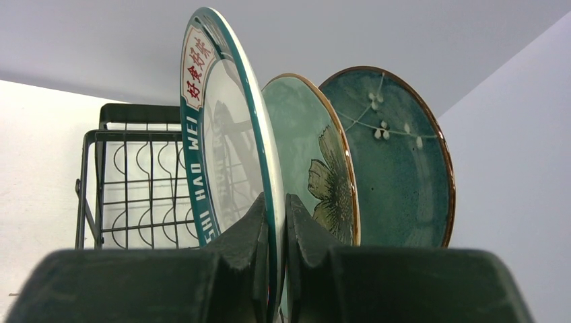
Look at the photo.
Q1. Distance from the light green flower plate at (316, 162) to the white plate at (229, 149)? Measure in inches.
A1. 2.7 inches

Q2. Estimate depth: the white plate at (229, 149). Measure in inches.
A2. 9.1 inches

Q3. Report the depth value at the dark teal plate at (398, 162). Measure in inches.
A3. 9.1 inches

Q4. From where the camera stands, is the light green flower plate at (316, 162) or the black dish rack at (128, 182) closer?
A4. the light green flower plate

